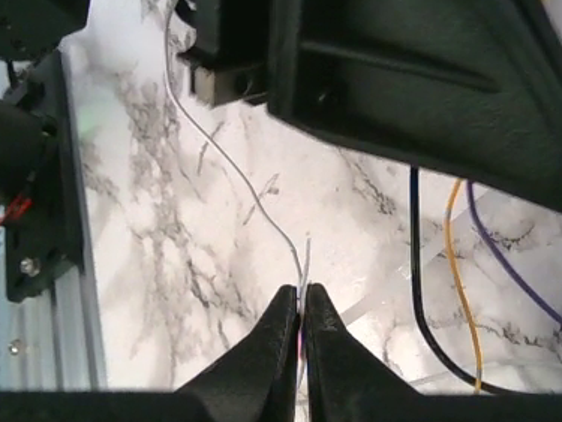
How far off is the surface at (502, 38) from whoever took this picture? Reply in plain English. In this image, the depth of the surface at (502, 38) is roughly 12.5 centimetres.
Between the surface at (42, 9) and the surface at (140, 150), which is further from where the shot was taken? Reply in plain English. Between the surface at (42, 9) and the surface at (140, 150), the one that lies farther from the camera is the surface at (140, 150).
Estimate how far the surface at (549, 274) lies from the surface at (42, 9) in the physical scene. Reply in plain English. From the surface at (42, 9) to the surface at (549, 274) it is 19.9 centimetres.
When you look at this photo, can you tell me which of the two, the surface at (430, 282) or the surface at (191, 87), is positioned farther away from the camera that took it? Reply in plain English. Comparing the surface at (430, 282) with the surface at (191, 87), the object at greater depth is the surface at (430, 282).
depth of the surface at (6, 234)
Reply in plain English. The distance between the lens and the surface at (6, 234) is 40.6 centimetres.
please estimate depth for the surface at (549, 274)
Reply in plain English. The camera's distance to the surface at (549, 274) comes out to 18.7 centimetres.
